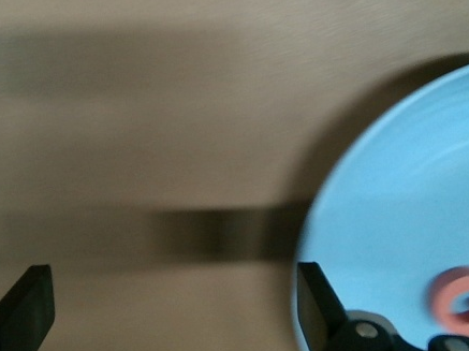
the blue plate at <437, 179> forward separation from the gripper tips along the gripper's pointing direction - 3.0cm
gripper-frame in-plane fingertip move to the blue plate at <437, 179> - 12.0cm right, 2.8cm up
